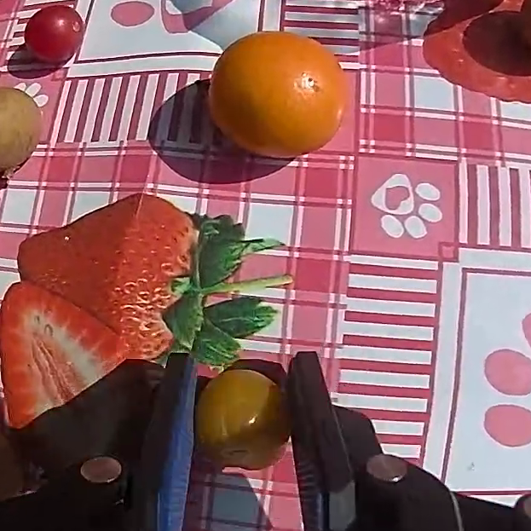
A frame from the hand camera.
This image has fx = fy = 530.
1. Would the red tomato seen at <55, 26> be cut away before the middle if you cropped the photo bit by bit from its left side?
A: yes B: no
A
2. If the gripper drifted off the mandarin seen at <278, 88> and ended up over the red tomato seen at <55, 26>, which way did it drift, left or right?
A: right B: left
B
